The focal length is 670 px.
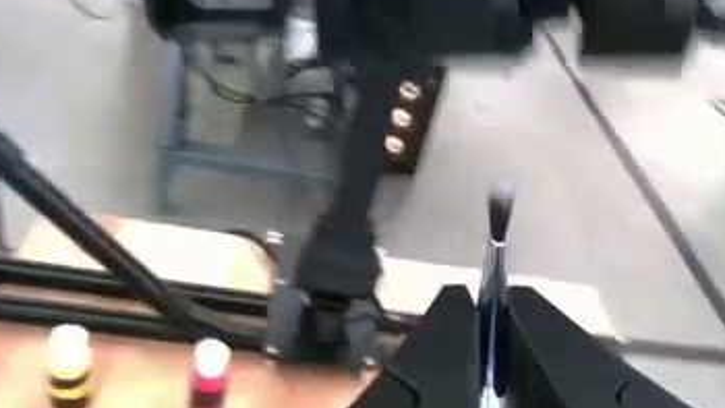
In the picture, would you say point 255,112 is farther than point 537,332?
Yes

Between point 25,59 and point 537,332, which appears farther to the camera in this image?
point 25,59

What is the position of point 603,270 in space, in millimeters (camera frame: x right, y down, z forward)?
(931, 255, 2512)

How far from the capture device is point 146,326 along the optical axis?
733 mm

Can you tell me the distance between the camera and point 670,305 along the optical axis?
2409 millimetres

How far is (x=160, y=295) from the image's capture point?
2.324ft

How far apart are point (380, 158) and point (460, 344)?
0.542 m

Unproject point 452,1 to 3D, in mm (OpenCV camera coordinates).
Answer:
(15, -35, 113)

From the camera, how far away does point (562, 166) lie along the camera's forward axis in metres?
3.109

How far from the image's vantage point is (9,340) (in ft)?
2.314

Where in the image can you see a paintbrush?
(496, 278)

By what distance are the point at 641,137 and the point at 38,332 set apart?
3431 mm

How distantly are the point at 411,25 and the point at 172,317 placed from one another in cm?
64.5

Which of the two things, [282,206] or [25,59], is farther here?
[25,59]

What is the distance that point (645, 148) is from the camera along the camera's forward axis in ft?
11.405

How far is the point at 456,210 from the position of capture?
8.628 ft

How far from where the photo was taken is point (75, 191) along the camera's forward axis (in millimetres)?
2169

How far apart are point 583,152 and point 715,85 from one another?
1822mm
